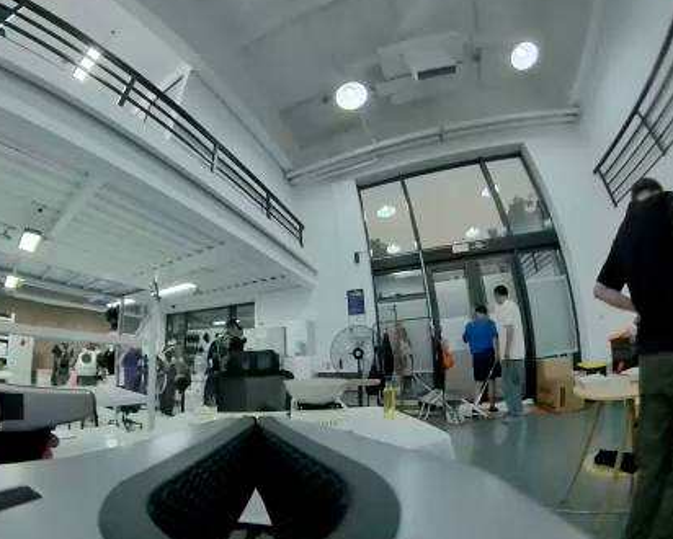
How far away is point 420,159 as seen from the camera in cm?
473.1

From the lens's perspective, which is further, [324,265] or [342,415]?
[324,265]

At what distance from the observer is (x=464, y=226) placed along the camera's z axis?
14.891ft

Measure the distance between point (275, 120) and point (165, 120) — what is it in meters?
2.769

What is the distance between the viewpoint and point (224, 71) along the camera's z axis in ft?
9.828

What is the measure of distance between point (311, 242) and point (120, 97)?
389.3 centimetres

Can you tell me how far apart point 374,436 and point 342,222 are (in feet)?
14.256

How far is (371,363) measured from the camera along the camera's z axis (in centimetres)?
387.7

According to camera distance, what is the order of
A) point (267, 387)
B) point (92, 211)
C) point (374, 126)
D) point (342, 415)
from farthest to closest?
point (374, 126)
point (92, 211)
point (267, 387)
point (342, 415)

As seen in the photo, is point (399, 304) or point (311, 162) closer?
point (399, 304)

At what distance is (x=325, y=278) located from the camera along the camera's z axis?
4.619 metres

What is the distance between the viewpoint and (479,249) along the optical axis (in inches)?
166.35

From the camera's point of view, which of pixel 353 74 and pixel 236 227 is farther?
pixel 353 74

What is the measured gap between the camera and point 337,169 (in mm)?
4910

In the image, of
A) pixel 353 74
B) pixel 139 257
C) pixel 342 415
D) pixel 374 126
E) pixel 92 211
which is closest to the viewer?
pixel 342 415

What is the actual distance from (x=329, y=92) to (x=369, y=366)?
4.839 m

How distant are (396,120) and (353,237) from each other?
2552 mm

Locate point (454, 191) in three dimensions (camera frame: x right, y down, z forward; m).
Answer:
(2.306, -1.480, 4.781)

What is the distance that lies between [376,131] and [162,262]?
4.805 m

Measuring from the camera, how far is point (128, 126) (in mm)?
1283

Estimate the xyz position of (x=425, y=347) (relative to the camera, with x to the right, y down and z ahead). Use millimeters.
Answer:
(1512, 1241, 4076)

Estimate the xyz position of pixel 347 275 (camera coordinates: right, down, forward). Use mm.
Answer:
(194, 101, 4542)

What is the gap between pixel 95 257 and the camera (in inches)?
105.24
